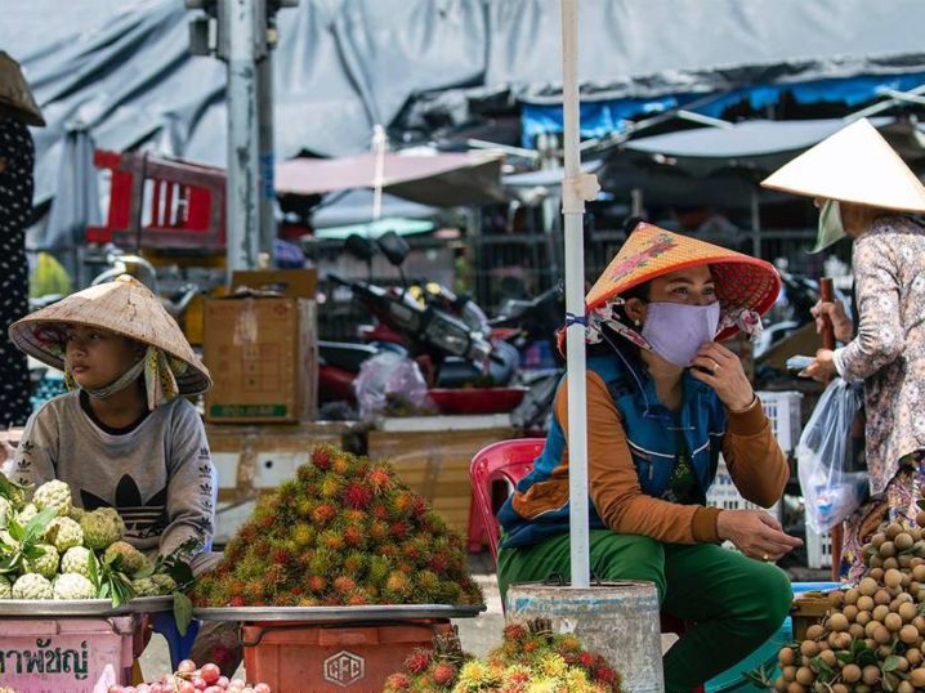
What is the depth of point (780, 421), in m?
8.312
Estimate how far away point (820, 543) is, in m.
8.430
